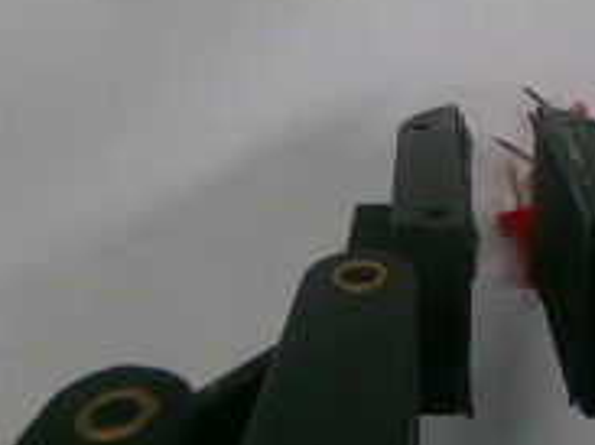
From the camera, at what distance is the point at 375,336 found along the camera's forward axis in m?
0.063

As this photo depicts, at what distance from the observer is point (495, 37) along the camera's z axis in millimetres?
124

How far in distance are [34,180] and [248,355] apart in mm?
42

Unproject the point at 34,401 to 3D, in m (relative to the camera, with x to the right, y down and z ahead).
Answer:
(-0.036, 0.025, 0.110)

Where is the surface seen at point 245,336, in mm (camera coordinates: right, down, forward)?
(-7, 17, 112)

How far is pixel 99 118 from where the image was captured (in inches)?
4.62

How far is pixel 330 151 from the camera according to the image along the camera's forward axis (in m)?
0.118

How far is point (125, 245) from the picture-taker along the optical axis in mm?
114

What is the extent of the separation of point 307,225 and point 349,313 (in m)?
0.050

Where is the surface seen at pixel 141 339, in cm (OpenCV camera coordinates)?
(-2.2, 1.7, 11.2)

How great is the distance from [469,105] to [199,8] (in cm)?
4.9

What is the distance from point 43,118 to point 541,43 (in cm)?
8.6

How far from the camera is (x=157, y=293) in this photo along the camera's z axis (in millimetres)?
113

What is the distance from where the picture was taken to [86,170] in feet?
0.380

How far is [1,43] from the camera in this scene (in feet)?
0.390

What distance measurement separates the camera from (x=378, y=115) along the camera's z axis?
0.120 meters
